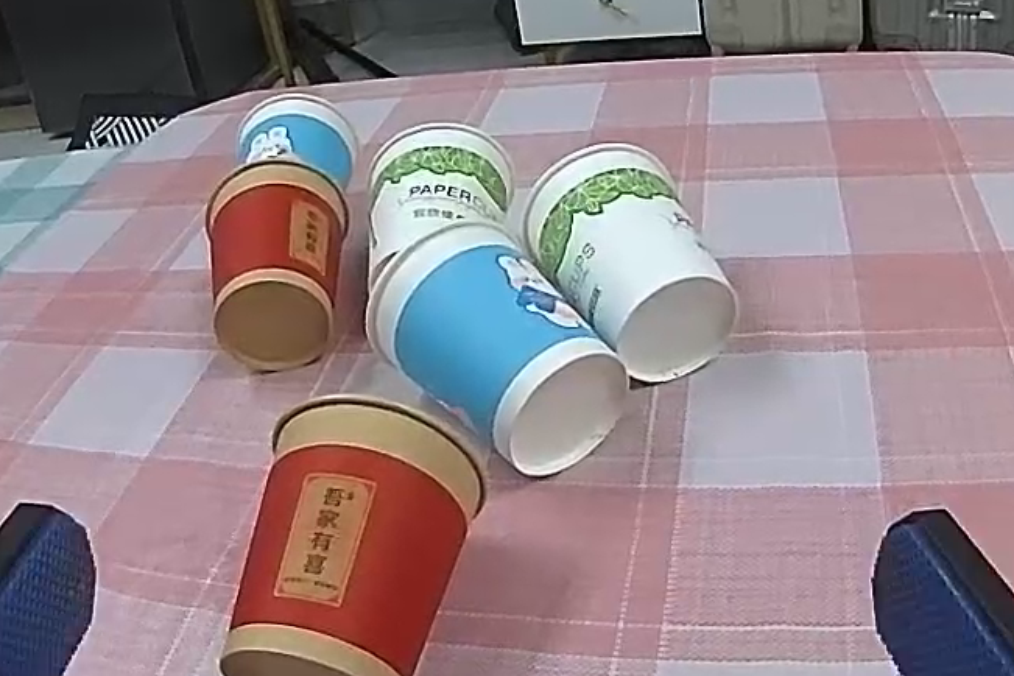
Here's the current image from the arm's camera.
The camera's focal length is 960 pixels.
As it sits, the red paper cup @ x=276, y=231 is 6.8 cm tall.
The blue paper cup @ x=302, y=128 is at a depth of 53.1 cm.
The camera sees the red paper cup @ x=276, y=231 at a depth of 43.8 cm.
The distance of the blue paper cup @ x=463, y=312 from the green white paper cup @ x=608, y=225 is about 7.4 cm.
